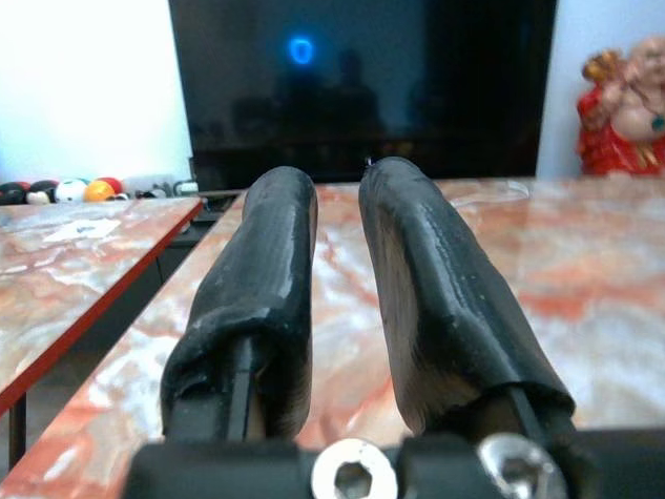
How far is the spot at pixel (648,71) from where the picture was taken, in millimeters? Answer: It's 971 mm away.
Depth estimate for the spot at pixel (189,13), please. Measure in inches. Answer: About 40.2 in from the camera.
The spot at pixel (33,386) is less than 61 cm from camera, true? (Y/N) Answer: Y
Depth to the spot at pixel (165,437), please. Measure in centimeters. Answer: Estimated at 7.0 cm.
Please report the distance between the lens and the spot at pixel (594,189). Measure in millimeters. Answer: 830 mm.
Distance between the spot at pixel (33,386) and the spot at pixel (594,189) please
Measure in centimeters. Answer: Around 93.5 cm.
